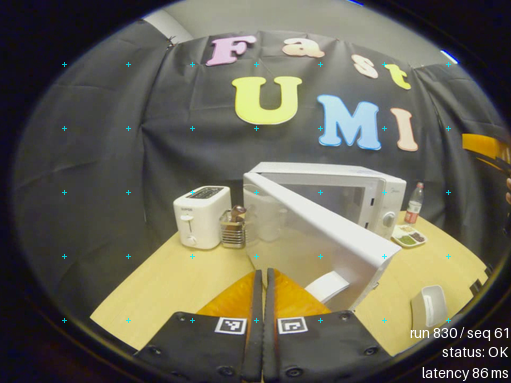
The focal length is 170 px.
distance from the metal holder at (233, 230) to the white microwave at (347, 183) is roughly 37.9 cm
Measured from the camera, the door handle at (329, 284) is 10.7 cm away.
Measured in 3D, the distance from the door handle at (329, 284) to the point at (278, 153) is 78.3 cm.
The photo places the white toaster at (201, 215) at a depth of 48.9 cm.
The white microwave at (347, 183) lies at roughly 39.6 cm from the camera.
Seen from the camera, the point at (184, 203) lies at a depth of 49.0 cm.
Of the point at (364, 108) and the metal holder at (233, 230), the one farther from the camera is the point at (364, 108).
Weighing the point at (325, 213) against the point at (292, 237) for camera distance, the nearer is the point at (325, 213).
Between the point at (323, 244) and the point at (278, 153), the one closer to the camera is the point at (323, 244).
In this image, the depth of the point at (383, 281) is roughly 30.1 cm.
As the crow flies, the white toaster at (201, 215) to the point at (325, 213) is 40.4 cm.
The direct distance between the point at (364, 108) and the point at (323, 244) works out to 100.8 cm.
